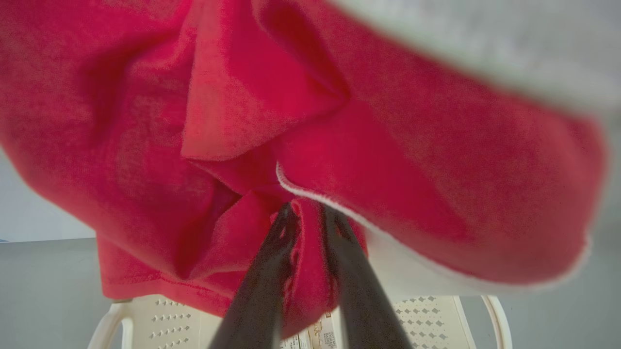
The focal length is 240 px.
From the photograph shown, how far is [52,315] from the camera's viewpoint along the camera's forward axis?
0.27m

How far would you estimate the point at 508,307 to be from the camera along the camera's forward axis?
1.296ft

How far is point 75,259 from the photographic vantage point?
29.9 cm

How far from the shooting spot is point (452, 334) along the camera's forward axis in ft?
0.70

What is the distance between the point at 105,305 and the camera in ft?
0.93
